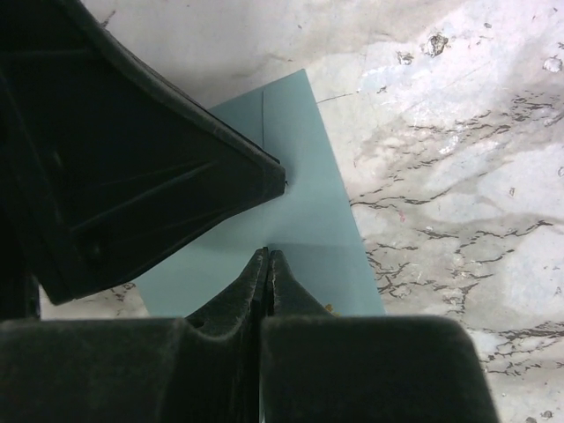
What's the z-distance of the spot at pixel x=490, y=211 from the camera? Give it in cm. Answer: Maybe 13.9 centimeters.
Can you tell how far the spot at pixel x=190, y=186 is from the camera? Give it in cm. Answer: About 11.1 centimeters from the camera.
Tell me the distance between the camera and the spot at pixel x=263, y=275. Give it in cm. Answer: About 11.3 centimeters.
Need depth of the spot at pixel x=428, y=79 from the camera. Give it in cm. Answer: Roughly 13.2 centimeters from the viewpoint.
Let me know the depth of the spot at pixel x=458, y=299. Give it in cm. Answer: Somewhere near 14.9 centimeters.
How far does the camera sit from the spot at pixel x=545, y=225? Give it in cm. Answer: Approximately 13.7 centimeters.
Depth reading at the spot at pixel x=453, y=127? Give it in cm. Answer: It's roughly 13.4 centimeters from the lens.
